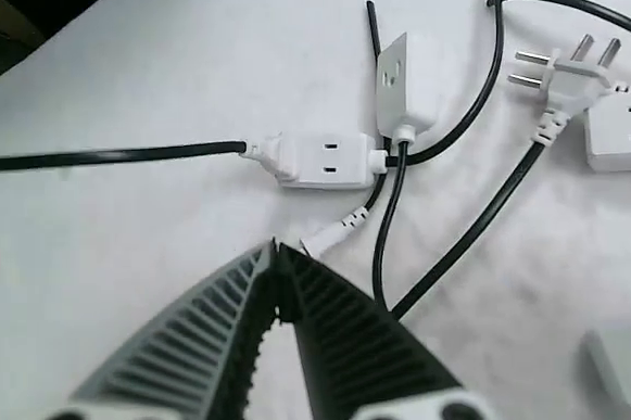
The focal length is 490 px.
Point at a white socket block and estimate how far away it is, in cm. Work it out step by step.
Location: (622, 126)
Edge pixels: (617, 91), (617, 170)
Span in pixels = 170 − 91 = 79 px
Actual span ≈ 3.2 cm
Distance = focal length × actual span / span in pixels = 490 × 3.2 / 79 = 19.8 cm
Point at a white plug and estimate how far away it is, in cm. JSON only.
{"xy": [568, 78], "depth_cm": 19.8}
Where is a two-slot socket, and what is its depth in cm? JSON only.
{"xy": [322, 158], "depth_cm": 22.6}
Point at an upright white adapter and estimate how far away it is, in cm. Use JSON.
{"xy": [398, 86], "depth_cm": 22.5}
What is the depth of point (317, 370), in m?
0.09
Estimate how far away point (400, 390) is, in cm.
8.4
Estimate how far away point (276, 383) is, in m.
0.23
